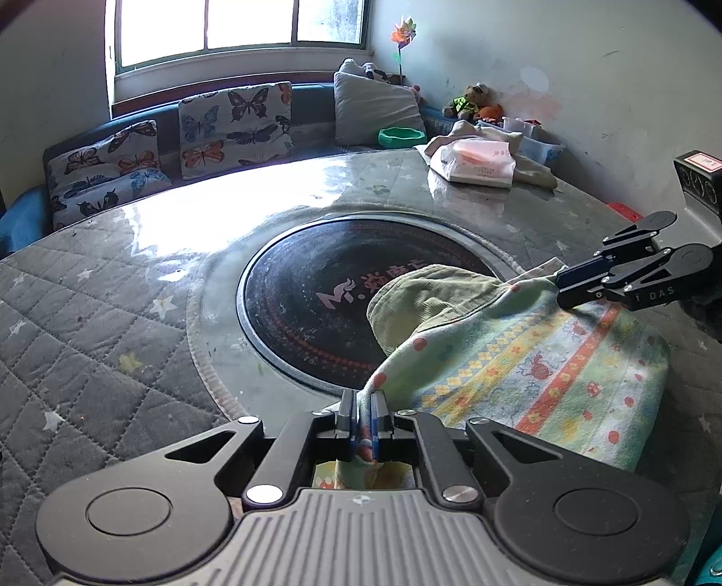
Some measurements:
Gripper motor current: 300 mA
Next, the distance between the green bowl at pixel (x=402, y=135) and the beige cloth at pixel (x=537, y=171). Measure in metres. Round it.
1.4

How far back is point (x=398, y=138) relative to the quilted table at pixel (x=90, y=316), as seen by the camera, in metres? Round it.
1.4

How far away does the pink-and-white tissue pack at pixel (x=474, y=162) sit from the point where this was shot, in metres? Round it.
0.5

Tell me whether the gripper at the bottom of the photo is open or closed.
The gripper is closed, with its fingertips pinched together.

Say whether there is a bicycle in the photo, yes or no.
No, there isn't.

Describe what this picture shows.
Two dark robot grippers are handling a colourful patterned cloth on a table with a round dark centre, with a sofa and cushions under a window behind it.

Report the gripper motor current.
The gripper motor current is 300 mA.

does the round black hob at pixel (x=307, y=289) sit closer to the lens than the small patterned garment at pixel (x=519, y=361) does
Reply YES or NO.
NO.

